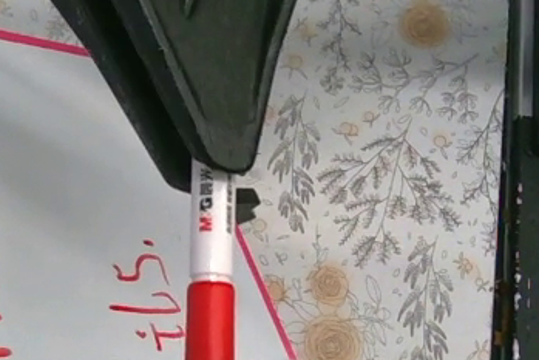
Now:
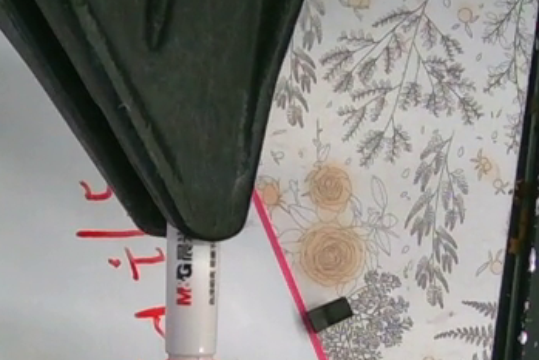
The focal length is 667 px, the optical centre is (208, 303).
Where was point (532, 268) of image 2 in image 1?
[516, 356]
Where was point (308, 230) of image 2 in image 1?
[310, 323]
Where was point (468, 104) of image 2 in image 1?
[448, 214]
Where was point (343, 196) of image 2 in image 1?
[341, 293]
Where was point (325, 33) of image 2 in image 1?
[321, 155]
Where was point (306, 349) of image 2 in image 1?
out of view
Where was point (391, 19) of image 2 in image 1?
[377, 144]
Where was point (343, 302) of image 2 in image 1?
out of view
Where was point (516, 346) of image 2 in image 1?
out of view
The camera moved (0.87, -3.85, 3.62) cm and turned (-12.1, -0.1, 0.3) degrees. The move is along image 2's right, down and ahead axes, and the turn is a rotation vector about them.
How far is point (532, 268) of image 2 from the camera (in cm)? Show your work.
In image 1: (516, 356)
Lens distortion: small
Without the rotation = (516, 356) rotated by (12.1, 0.1, -0.3) degrees = (519, 213)
Shift in y = 213 - 268 = -55 px
Pixels from centre = 213 - 303 = -90 px
Depth = (focal length * move down - pixels from centre * move ahead) / shift = (667 * (-3.85) - (-90) * 3.62) / (-55) = (-2567.95 - (-325.8)) / (-55) = -2242.15 / (-55) = 40.8 cm
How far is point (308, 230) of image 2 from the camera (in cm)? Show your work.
In image 1: (310, 323)
Lens distortion: small
Without the rotation = (310, 323) rotated by (12.1, 0.1, -0.3) degrees = (313, 180)
Shift in y = 180 - 230 = -50 px
Pixels from centre = 180 - 303 = -123 px
Depth = (focal length * move down - pixels from centre * move ahead) / shift = (667 * (-3.85) - (-123) * 3.62) / (-50) = (-2567.95 - (-445.26)) / (-50) = -2122.69 / (-50) = 42.5 cm
